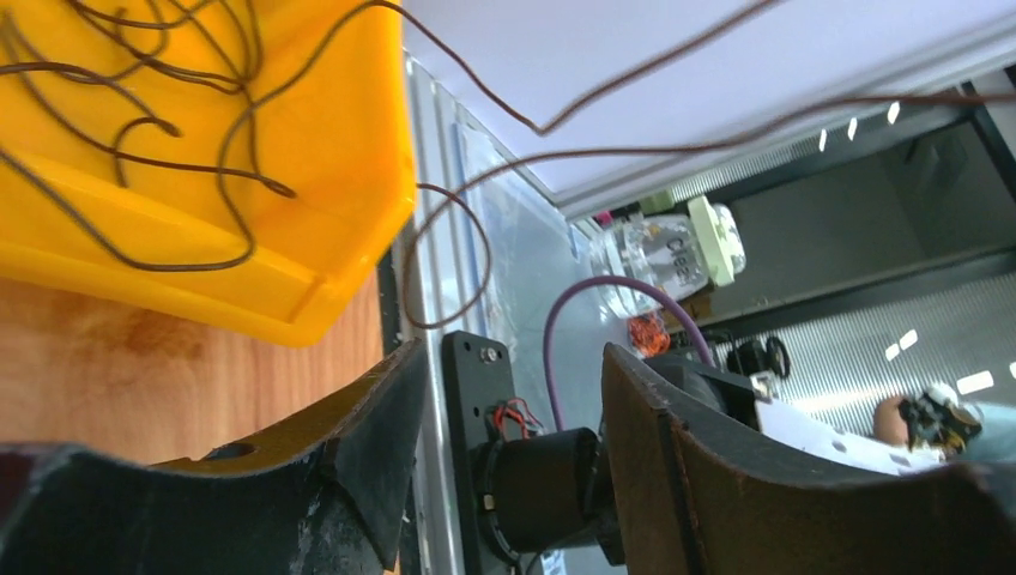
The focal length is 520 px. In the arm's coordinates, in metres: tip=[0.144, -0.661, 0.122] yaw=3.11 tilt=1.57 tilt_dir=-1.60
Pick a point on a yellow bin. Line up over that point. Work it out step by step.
Yellow bin: pixel (333, 126)
Spot straight below the gripper: (268, 433)
Offset right in the image ≈ -0.047 m, ignoring height (the point only appears right of the landing spot because of the viewpoint)
Offset up in the image ≈ 0.097 m
Image right, in the arm's axes = (cos(yaw), sin(yaw)) = (cos(3.11), sin(3.11)) = (-1.000, 0.032)
Image up, in the arm's axes = (-sin(yaw), cos(yaw)) = (-0.032, -1.000)
Move = offset right · image right + offset up · image up = -0.047 · (-1.000, 0.032) + 0.097 · (-0.032, -1.000) = (0.044, -0.099) m
Goal = tip + move = (0.144, -0.661) + (0.044, -0.099) = (0.188, -0.760) m
Distance to move = √(0.044² + (-0.099)²) = 0.108 m
Already lined up (within 0.02 m)? 0.108 ≥ 0.02, so no
